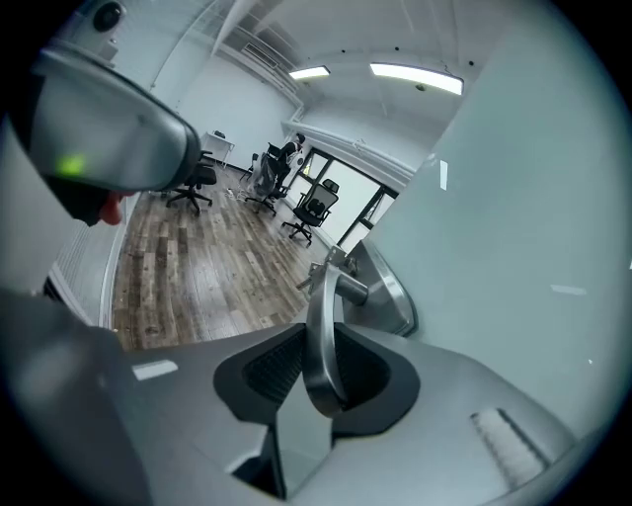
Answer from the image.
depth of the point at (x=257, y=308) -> Looks like 118.2 cm.
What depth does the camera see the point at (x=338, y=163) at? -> I'd say 334.1 cm.
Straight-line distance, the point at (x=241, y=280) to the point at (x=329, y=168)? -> Close to 337.2 cm.
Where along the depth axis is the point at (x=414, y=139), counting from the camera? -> Maybe 202.2 cm.
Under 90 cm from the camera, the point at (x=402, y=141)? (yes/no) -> No.
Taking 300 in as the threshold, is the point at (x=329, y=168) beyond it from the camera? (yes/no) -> No.
